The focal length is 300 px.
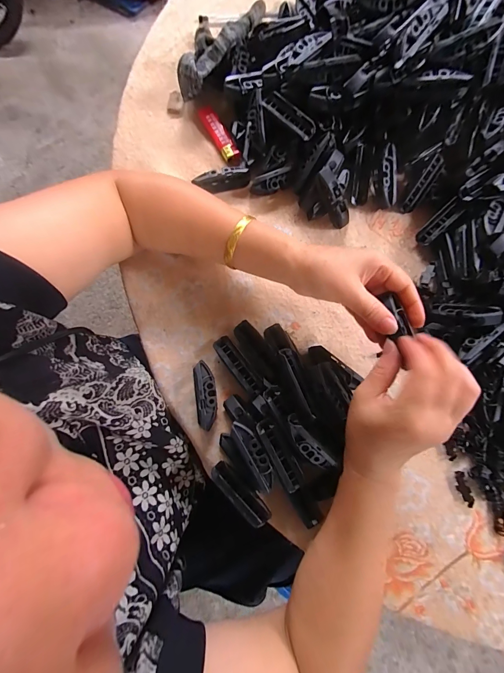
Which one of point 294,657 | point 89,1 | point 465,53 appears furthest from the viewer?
point 89,1

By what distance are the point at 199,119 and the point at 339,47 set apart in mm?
180

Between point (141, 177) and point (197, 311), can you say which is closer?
point (141, 177)

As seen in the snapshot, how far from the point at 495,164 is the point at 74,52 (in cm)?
179.1

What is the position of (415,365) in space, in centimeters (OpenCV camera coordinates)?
(12.6, 2.2, 22.4)

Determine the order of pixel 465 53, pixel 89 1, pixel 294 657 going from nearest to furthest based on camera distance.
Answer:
pixel 294 657, pixel 465 53, pixel 89 1

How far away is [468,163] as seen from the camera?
0.334 m

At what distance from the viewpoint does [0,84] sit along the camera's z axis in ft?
4.020

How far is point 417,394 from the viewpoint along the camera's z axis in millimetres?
215

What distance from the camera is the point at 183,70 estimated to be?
342 mm

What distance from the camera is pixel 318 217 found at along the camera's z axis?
1.184ft

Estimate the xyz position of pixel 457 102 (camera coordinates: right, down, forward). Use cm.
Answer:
(22.7, -25.8, 31.1)

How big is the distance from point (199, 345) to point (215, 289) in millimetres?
69

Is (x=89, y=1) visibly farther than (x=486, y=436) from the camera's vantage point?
Yes

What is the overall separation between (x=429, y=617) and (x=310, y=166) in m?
0.489

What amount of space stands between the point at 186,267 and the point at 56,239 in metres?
0.135

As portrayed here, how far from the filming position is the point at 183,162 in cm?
37.5

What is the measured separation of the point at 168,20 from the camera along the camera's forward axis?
1.353 feet

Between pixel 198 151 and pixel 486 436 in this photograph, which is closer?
pixel 486 436

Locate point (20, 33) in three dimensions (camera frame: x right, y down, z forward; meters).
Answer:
(-0.986, -1.297, 1.269)

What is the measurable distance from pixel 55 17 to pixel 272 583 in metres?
2.134

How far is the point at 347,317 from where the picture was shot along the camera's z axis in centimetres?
34.6

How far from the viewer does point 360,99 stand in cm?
32.5
